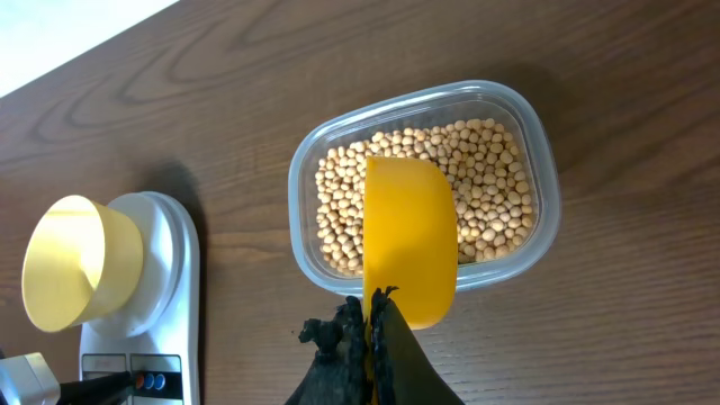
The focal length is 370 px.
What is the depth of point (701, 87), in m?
0.229
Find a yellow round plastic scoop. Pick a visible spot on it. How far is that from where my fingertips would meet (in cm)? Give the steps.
Where the fingertips would meet: at (355, 334), depth ≈ 9.5 cm
Yellow round plastic scoop: at (408, 226), depth ≈ 11.7 cm
Forward = object depth - fingertip depth = 11.7 - 9.5 = 2.2 cm
Right of the fingertips ≈ 1.7 cm
Down from the fingertips ≈ -2.7 cm
Straight-line distance = √(forward² + right² + down²) = √(2.2² + 1.7² + (-2.7)²) = 3.9 cm
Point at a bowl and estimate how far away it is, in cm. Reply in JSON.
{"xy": [474, 99], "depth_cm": 22.3}
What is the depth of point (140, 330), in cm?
33.3
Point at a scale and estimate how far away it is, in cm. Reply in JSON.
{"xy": [141, 341], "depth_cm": 34.4}
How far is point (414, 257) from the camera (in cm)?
11.4
